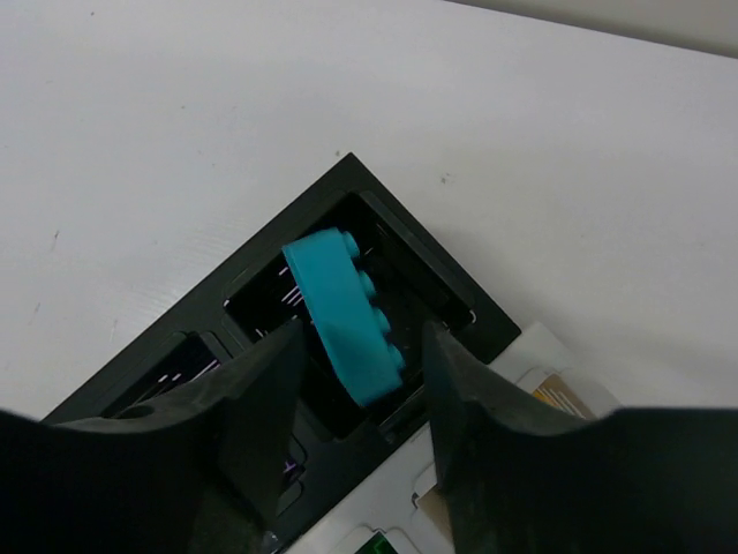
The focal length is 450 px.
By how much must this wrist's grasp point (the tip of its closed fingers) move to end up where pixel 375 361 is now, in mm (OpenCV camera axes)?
(4, 13, 15)

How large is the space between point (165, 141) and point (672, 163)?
380 millimetres

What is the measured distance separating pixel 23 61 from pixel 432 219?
0.36 meters

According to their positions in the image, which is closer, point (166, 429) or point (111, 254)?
point (166, 429)

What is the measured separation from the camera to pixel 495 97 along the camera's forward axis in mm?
340

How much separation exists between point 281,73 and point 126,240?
176 mm

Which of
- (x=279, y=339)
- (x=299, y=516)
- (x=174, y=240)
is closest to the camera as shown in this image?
(x=279, y=339)

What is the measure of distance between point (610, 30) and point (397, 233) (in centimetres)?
28.7

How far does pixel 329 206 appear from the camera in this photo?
19.6 centimetres

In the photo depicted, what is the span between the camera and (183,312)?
19.1 cm

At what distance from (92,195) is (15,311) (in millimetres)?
102

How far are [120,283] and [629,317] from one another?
0.36m

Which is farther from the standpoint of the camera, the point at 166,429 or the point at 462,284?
the point at 462,284

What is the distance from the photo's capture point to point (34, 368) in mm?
324

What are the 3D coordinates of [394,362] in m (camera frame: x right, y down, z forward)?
(0.006, 0.033, 0.166)

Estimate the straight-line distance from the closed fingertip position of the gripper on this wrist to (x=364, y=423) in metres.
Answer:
0.05

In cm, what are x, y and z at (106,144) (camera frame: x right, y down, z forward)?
(-21.5, -10.1, 35.3)

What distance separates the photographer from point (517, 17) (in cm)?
35.1

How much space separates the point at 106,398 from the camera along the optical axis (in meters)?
0.19

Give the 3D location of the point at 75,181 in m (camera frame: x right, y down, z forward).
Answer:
(-0.237, -0.072, 0.349)

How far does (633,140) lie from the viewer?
1.075 feet

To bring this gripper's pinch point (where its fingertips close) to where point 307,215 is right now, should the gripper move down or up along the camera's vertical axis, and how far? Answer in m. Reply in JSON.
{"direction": "up", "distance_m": 0.044}

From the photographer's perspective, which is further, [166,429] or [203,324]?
[203,324]

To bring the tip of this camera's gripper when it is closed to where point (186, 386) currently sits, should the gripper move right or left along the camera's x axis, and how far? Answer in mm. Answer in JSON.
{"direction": "left", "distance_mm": 33}

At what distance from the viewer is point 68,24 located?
0.38 meters

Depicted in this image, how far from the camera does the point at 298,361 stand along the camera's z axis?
0.465ft

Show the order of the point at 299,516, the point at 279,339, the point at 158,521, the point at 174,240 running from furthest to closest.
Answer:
the point at 174,240 > the point at 299,516 > the point at 279,339 > the point at 158,521
